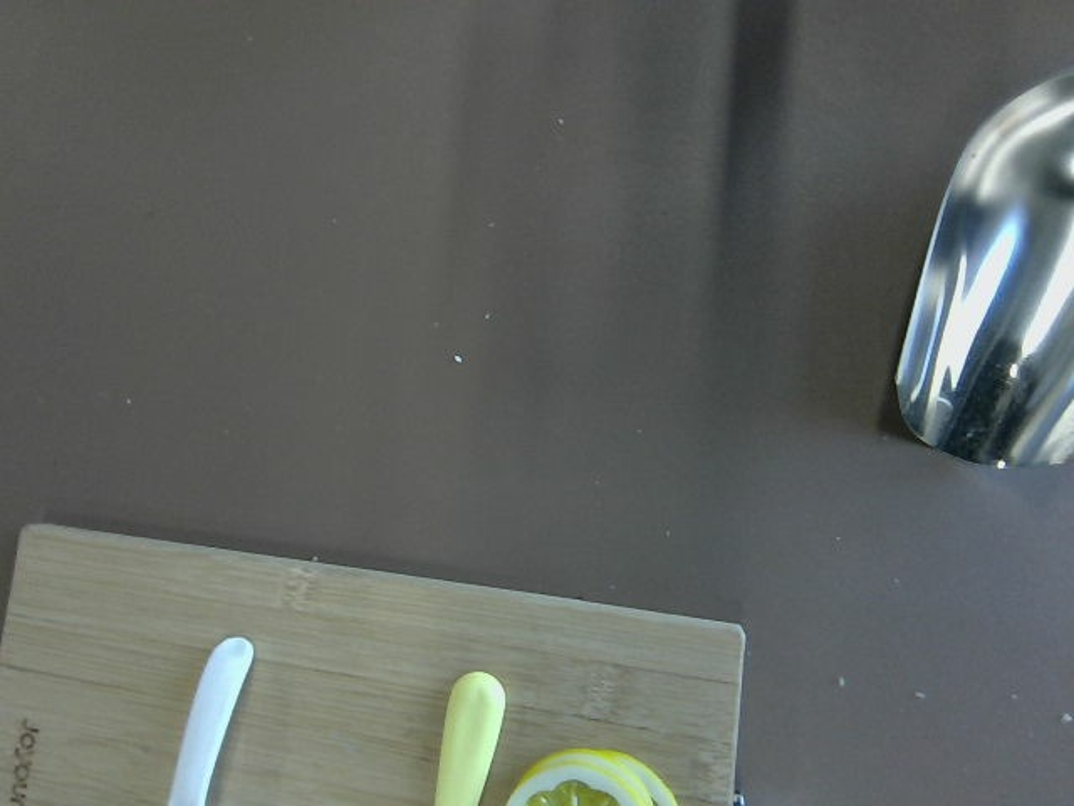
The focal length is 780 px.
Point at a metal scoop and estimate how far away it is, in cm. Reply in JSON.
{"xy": [985, 365], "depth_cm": 29.5}
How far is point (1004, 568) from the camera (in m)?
0.302
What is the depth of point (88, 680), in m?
0.346
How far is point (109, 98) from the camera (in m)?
0.405
